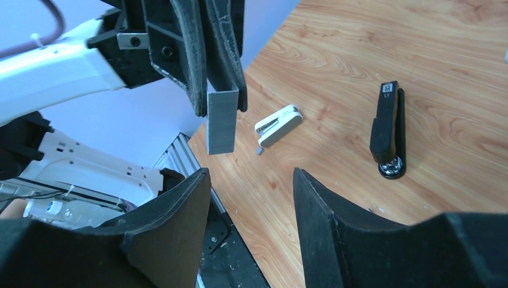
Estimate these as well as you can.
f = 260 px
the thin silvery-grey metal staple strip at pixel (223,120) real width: 0.5 inches.
